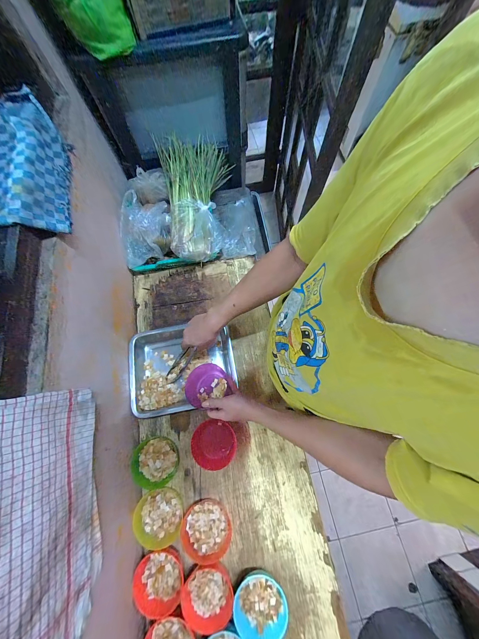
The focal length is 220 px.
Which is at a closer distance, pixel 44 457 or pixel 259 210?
pixel 44 457

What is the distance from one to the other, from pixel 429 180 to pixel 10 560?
0.603m

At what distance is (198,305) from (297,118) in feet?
3.828

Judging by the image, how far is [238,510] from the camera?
56.9 cm

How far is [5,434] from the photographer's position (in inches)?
12.25

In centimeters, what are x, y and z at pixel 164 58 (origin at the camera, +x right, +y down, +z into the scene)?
(-21.9, -76.7, 65.8)

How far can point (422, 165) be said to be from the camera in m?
0.180

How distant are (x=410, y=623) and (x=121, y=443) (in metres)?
1.531

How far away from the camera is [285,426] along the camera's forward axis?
439 mm

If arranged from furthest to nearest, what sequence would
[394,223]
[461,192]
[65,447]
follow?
1. [65,447]
2. [394,223]
3. [461,192]

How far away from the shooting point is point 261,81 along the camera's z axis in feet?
4.198

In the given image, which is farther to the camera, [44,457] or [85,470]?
[85,470]

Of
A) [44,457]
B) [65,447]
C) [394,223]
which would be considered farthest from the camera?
[65,447]

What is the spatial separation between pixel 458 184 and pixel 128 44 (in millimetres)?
950

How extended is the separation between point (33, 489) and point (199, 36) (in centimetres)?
108.6

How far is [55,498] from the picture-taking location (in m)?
0.343

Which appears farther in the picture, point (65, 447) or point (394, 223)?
point (65, 447)

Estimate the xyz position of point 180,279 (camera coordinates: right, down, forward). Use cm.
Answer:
(-20.7, -14.2, 79.2)

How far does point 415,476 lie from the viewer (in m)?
0.265

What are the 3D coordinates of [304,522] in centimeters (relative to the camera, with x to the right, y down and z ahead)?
(16.1, 50.4, 55.7)

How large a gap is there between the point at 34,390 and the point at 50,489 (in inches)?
5.89

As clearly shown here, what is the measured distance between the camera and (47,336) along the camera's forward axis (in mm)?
398

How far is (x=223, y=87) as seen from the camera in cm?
86.2
